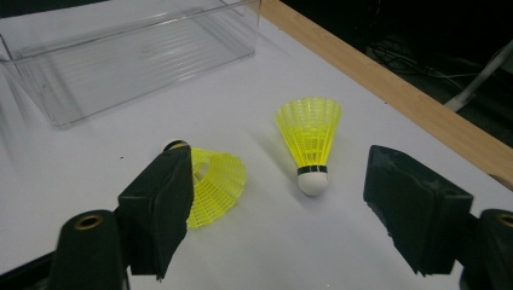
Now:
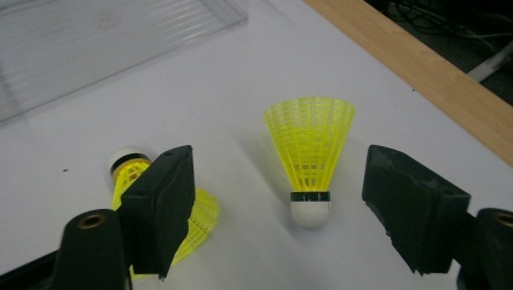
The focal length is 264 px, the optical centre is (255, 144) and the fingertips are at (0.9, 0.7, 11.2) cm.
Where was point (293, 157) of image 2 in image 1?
[298, 141]
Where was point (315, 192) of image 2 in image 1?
[315, 165]
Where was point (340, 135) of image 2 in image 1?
[332, 125]
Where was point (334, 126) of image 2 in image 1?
[327, 118]
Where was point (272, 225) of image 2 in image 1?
[284, 196]
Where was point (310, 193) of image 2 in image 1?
[312, 166]
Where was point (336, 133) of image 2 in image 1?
[329, 123]
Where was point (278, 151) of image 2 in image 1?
[287, 140]
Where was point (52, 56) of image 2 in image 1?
[105, 77]
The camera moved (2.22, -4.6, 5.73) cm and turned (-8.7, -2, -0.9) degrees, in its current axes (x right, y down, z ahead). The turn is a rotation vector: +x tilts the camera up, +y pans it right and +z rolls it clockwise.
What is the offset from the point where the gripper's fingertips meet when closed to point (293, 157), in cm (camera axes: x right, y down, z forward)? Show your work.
Same point in image 1: (298, 141)
Lens distortion: small
Corrected for the turn = (298, 141) rotated by (8.7, 2, 0.9) degrees = (309, 101)
Parallax in y = 101 − 157 = -56 px
Pixels from centre = 101 − 144 = -43 px
Depth = (focal length × move down − pixels from centre × move ahead) / parallax = (264 × (-4.6) − (-43) × 5.73) / (-56) = (-1214.4 − (-246.39)) / (-56) = -968.01 / (-56) = 17.3 cm
Right of the camera = (x − centre x) × depth / focal length = (293 − 255) × 17.3 / 264 = 2.5 cm
Down from the camera = (y − centre y) × depth / focal length = (157 − 144) × 17.3 / 264 = 0.9 cm
From the fingertips = (right, down, depth) − fingertips = (2.5, 0.9, 17.3) − (0.9, 0.7, 11.2) = (1.6, 0.2, 6.1) cm
Would the fingertips close on that exact spot? no
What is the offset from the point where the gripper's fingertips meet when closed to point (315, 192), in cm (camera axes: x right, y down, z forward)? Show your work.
Same point in image 1: (315, 165)
Lens distortion: small
Corrected for the turn = (315, 165) rotated by (8.7, 2, 0.9) degrees = (325, 126)
Parallax in y = 126 − 192 = -66 px
Pixels from centre = 126 − 144 = -18 px
Depth = (focal length × move down − pixels from centre × move ahead) / parallax = (264 × (-4.6) − (-18) × 5.73) / (-66) = (-1214.4 − (-103.14)) / (-66) = -1111.26 / (-66) = 16.8 cm
Right of the camera = (x − centre x) × depth / focal length = (315 − 255) × 16.8 / 264 = 3.8 cm
Down from the camera = (y − centre y) × depth / focal length = (192 − 144) × 16.8 / 264 = 3.1 cm
From the fingertips = (right, down, depth) − fingertips = (3.8, 3.1, 16.8) − (0.9, 0.7, 11.2) = (2.9, 2.4, 5.6) cm
Would the fingertips close on that exact spot? no
